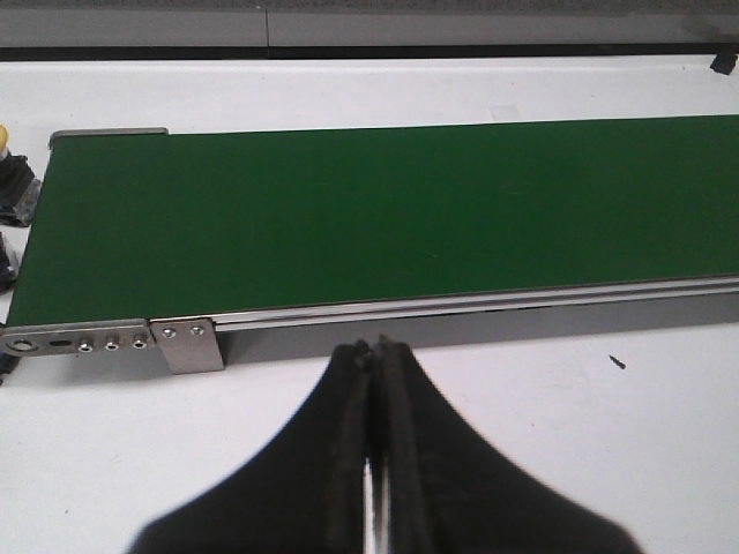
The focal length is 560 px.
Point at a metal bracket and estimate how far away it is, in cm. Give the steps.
Location: (186, 342)
Edge pixels: (159, 348), (218, 342)
Size in pixels = sqrt((218 - 159)^2 + (348 - 342)^2) = 59 px
True size ≈ 3.4 cm
Distance = focal length * true size / size in pixels = 560 * 3.4 / 59 = 32.3 cm
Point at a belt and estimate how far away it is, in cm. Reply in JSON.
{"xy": [381, 212], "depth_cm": 37.7}
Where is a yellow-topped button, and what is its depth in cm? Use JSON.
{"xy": [9, 173], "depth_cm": 40.4}
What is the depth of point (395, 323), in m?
0.41
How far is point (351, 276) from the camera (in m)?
0.35
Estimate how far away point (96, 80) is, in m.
0.53
